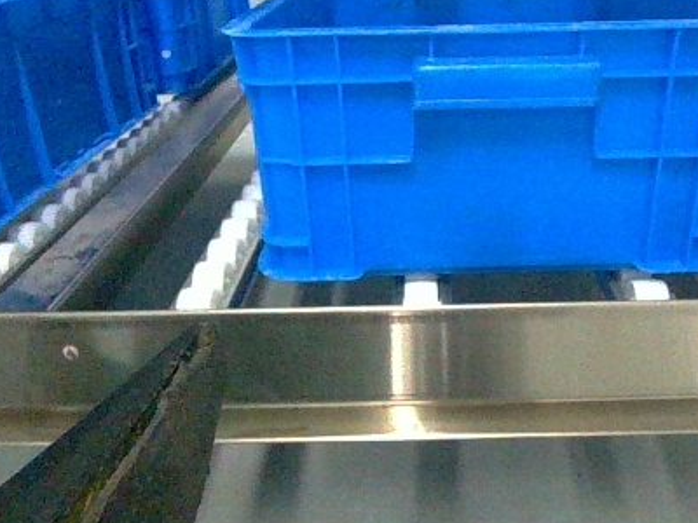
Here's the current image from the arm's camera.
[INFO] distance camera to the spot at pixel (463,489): 73.8 centimeters
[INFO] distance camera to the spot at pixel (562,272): 46.4 centimeters
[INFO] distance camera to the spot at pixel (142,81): 82.4 centimeters
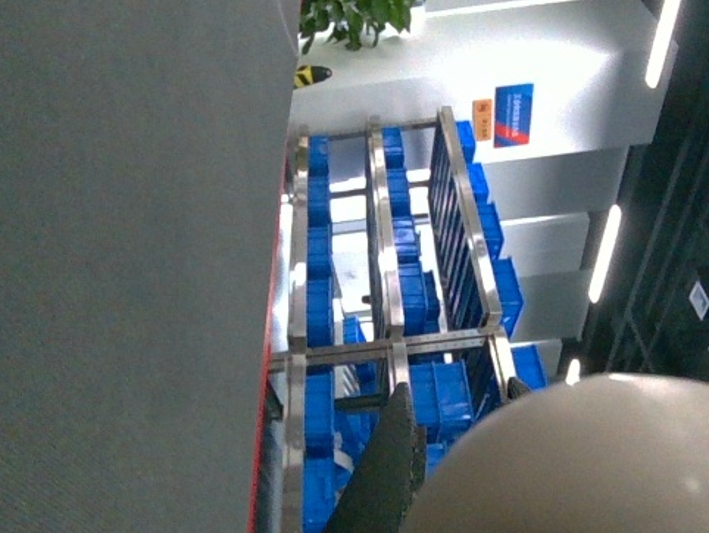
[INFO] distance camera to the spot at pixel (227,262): 65.8 centimeters
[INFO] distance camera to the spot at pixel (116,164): 43.0 centimeters
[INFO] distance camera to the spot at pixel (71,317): 34.8 centimeters
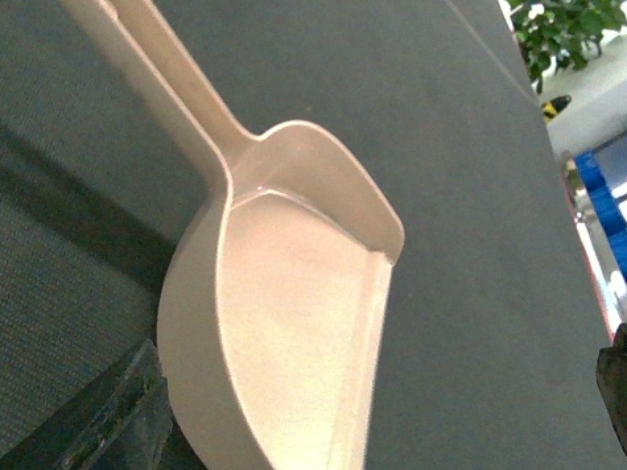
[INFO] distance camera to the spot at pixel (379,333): 37.2 centimeters
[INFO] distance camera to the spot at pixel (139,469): 9.1 centimeters
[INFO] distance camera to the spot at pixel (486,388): 46.2 centimeters
